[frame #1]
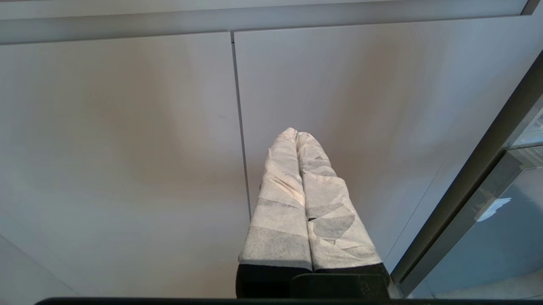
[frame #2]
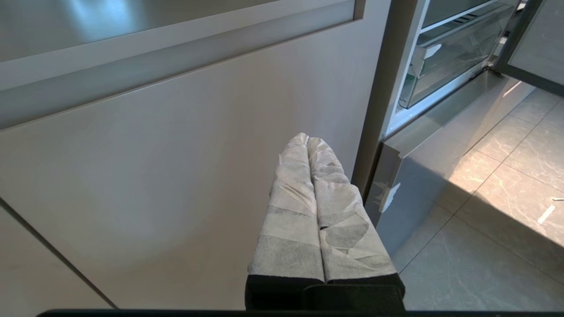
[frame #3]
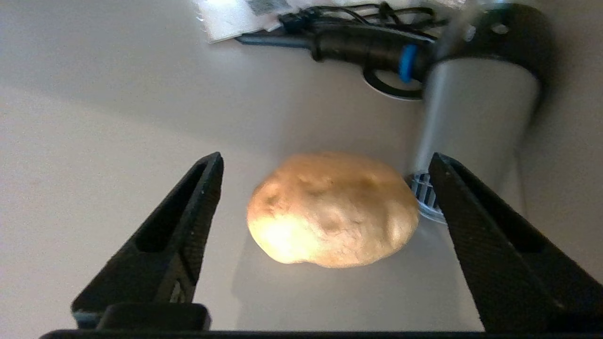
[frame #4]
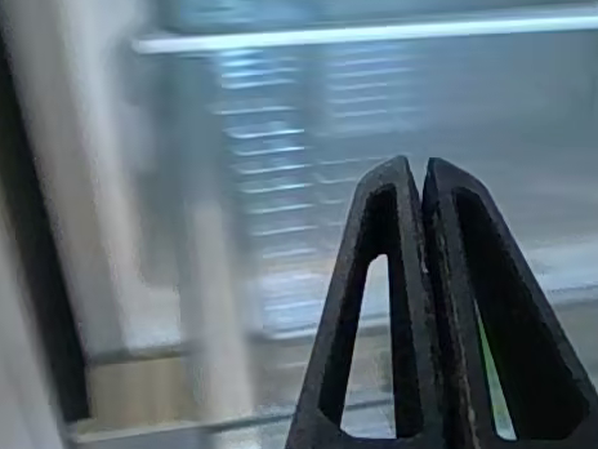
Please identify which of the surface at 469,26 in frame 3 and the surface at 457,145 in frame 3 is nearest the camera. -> surface at 457,145 in frame 3
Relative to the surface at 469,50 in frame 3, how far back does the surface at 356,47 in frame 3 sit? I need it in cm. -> 6.9
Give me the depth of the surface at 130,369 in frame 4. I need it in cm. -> 59.2
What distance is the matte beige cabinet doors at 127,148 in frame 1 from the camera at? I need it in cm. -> 46.7
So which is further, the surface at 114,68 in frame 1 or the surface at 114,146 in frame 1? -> surface at 114,146 in frame 1
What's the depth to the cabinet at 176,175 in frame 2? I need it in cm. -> 35.4
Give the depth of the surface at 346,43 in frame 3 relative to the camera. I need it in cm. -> 27.9
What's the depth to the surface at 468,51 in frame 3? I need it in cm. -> 20.7
